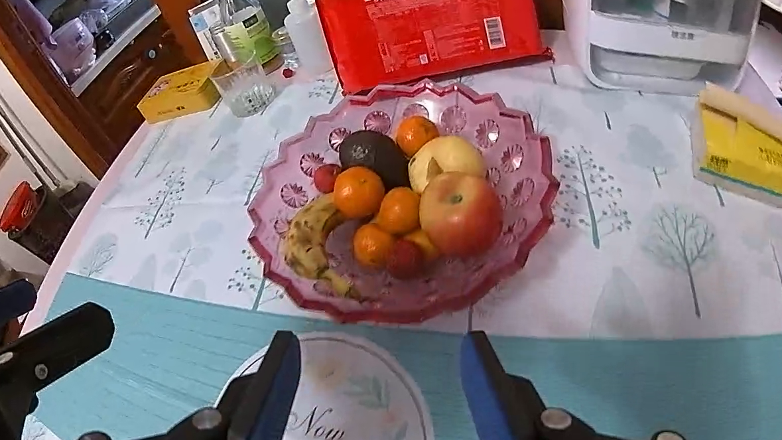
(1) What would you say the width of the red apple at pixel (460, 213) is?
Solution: 0.066 m
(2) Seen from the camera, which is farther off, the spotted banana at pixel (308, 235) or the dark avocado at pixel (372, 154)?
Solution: the dark avocado
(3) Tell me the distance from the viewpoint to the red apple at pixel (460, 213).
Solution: 0.301 m
